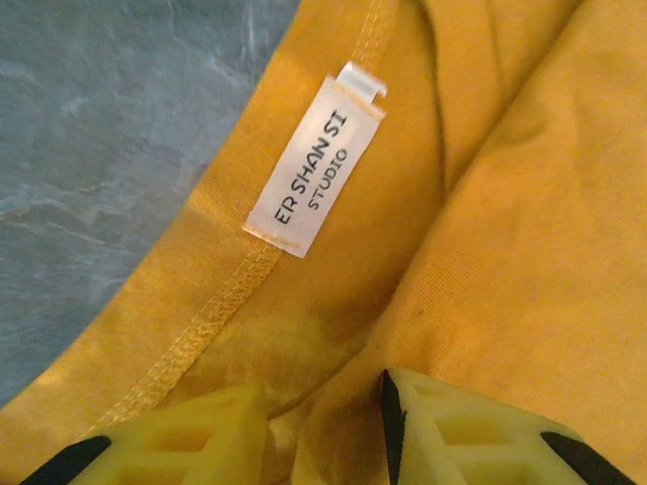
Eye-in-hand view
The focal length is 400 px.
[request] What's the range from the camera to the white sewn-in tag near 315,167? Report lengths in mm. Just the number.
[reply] 97
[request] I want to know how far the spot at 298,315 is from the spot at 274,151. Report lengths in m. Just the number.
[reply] 0.041
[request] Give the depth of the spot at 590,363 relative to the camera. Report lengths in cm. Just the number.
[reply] 10.8
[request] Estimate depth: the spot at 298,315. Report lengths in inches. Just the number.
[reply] 3.9
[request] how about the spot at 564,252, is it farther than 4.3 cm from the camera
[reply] Yes.
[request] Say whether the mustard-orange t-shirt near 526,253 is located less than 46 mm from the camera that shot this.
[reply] No.
